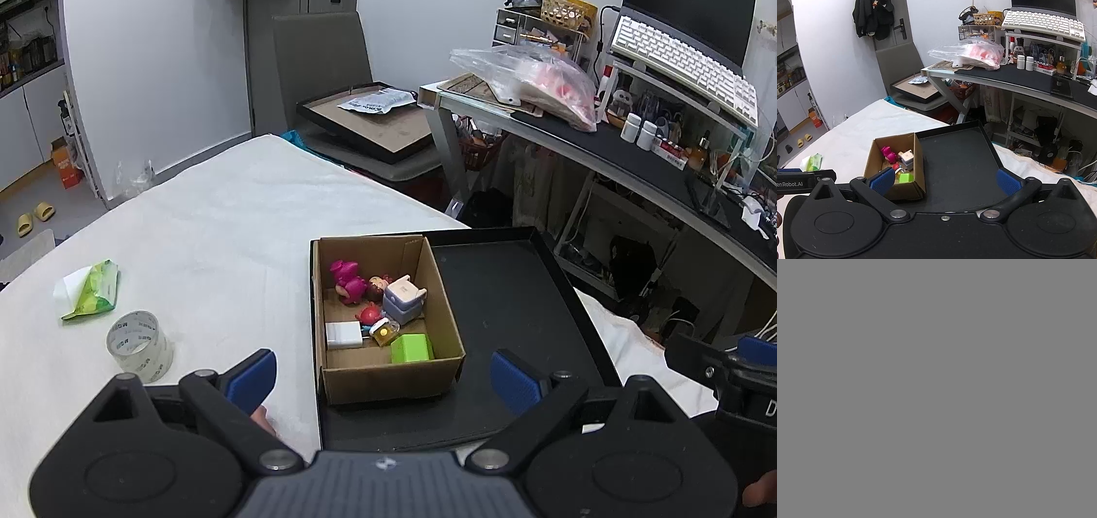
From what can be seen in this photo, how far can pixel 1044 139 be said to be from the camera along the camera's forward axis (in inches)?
27.24

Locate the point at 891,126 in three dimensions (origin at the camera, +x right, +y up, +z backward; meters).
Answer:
(-0.219, 0.017, -0.738)

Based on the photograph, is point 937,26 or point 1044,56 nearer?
point 1044,56

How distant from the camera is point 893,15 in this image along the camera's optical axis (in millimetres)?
1165

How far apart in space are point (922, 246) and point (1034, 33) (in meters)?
0.67

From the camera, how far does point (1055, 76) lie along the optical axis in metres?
0.44

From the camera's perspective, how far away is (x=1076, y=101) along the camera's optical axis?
0.30 m

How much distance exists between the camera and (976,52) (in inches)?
20.95

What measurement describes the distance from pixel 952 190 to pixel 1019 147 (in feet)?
2.32

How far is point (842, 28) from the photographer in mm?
1243

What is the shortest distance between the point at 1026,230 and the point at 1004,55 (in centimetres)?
70.2

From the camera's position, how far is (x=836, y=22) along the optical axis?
1160 millimetres

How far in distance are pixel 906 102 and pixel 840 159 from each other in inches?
21.20

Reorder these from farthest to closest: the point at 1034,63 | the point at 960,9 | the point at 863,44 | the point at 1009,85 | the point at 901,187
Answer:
1. the point at 863,44
2. the point at 960,9
3. the point at 1034,63
4. the point at 1009,85
5. the point at 901,187

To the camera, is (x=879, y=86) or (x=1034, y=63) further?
(x=879, y=86)

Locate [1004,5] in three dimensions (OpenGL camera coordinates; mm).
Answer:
(343, 656, -576)

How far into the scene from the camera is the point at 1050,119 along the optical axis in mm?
713

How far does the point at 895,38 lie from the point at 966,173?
1.42 meters

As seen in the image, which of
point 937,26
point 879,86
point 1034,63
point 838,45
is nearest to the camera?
point 1034,63

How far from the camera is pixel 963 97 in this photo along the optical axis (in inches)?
33.86

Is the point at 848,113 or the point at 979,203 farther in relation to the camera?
the point at 848,113

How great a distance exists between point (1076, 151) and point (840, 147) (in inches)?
44.80

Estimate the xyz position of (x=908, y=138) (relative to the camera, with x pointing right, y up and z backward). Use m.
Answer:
(-0.093, -0.030, -0.515)
